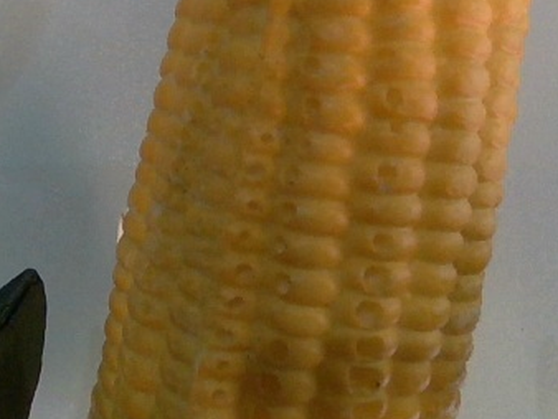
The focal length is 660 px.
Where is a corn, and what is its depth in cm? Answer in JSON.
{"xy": [306, 243], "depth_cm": 7.1}
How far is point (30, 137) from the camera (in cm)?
12.8
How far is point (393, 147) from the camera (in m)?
0.071
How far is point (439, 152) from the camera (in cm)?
7.2
